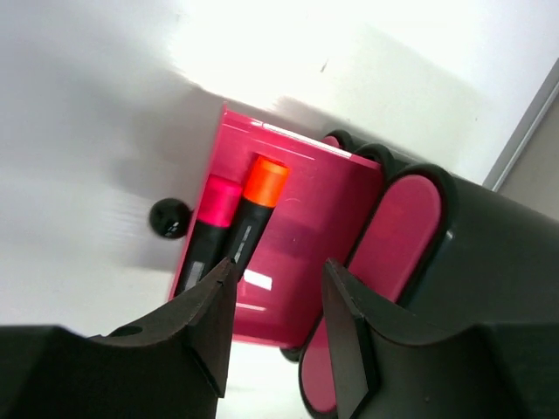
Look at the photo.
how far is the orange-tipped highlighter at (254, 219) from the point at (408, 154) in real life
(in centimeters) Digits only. 21.4
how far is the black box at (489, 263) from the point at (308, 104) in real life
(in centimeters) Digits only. 20.4
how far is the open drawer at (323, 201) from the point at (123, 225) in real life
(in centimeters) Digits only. 18.1
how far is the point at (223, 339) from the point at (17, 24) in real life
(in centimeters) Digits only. 26.5
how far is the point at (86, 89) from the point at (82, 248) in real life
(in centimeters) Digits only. 13.7
